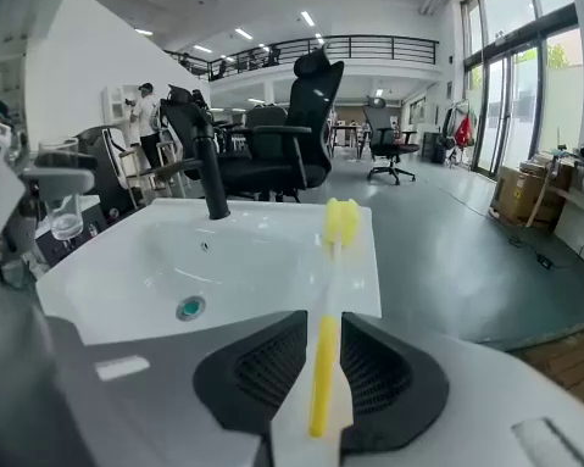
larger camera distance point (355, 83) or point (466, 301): Point (355, 83)
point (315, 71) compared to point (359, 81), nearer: Point (315, 71)
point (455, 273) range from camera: 0.74 metres
